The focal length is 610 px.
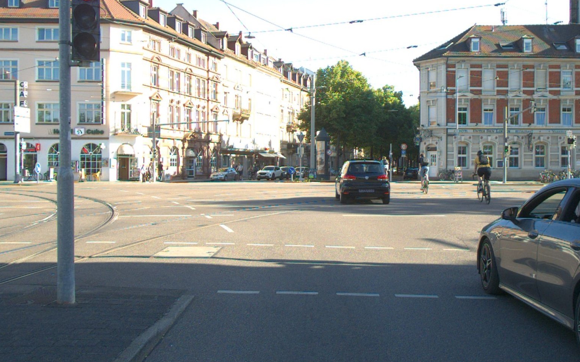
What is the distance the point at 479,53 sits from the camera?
56601mm

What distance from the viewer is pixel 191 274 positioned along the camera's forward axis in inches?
313

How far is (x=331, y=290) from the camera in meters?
7.18

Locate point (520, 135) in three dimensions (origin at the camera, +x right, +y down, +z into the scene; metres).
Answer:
(21.85, -4.14, 56.92)

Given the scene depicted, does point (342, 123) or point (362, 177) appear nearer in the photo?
point (362, 177)

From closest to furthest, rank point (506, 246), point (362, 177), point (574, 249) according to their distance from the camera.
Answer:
point (574, 249), point (506, 246), point (362, 177)

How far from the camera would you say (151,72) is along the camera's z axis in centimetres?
6149

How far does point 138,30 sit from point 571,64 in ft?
136

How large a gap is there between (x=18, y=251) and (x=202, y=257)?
318cm

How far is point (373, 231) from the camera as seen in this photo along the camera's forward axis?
13110 millimetres

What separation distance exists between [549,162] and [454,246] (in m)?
50.8

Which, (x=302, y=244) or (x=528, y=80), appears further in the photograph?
(x=528, y=80)

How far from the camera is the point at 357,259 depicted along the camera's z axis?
30.7 feet

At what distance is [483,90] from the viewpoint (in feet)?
187

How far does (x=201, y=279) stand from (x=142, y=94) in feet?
176

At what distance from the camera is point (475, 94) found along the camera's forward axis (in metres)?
57.0

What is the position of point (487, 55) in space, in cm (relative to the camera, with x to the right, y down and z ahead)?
(1858, -1127, 5633)

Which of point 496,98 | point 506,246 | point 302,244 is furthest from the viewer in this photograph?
point 496,98

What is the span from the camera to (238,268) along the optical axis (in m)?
8.51

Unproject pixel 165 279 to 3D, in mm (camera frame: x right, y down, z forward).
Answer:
(-1540, 1153, 7671)

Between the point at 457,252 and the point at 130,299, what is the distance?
5.81m

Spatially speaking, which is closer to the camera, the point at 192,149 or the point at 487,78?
the point at 487,78

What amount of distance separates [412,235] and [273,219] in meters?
4.11
